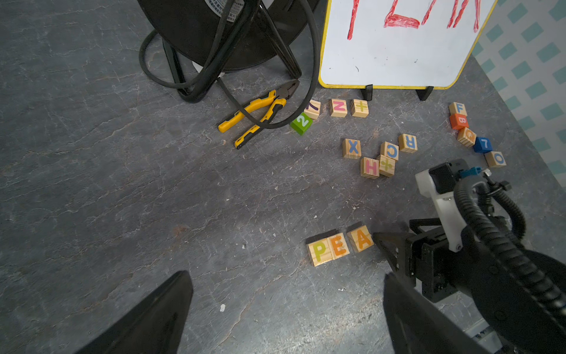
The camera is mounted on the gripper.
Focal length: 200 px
Prompt: Robot, how far forward along the gripper's pointing direction is the sign block near (390, 149) from your fingertips? Measure in centimeters. Leave out the unit.
Response: 28.7

Prompt: Is the pointing axis of your fingers within 4.3 centimetres of the cube near (301, 123)?
Response: Yes

Prompt: For the fingers to point straight at the whiteboard near (404, 50), how much horizontal and vertical travel is needed? Measure in centimeters.
Response: right 22.6 / up 11.1

